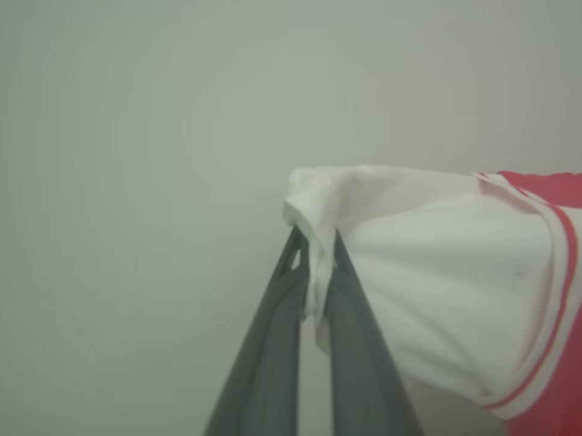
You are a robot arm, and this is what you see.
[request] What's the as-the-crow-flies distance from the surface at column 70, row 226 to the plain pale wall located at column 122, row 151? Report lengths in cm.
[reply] 9.4 cm
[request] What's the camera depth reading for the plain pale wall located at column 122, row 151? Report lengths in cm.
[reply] 28.2 cm
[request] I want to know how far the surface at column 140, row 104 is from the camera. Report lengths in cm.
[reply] 26.9 cm
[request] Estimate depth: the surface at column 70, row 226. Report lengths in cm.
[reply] 30.6 cm
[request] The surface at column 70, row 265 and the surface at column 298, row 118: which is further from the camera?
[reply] the surface at column 70, row 265
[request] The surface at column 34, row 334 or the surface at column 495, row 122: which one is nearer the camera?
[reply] the surface at column 495, row 122
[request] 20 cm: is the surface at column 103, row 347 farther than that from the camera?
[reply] yep
